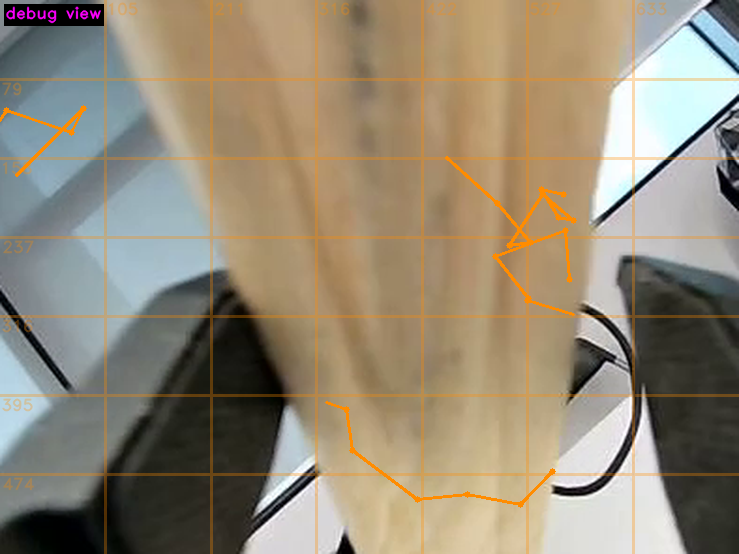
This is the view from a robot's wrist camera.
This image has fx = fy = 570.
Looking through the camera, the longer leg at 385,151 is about 6 centimeters away.
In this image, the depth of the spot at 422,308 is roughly 7 centimeters.
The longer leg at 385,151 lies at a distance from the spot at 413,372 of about 3 centimeters.
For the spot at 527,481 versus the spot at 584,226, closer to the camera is the spot at 584,226.
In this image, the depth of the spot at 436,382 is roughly 8 centimeters.
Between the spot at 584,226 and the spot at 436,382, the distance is 3 centimeters.
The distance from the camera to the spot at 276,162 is 6 centimeters.
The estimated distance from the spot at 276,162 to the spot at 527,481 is 7 centimeters.
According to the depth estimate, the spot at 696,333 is 6 centimeters from the camera.
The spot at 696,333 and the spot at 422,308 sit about 3 centimeters from each other.
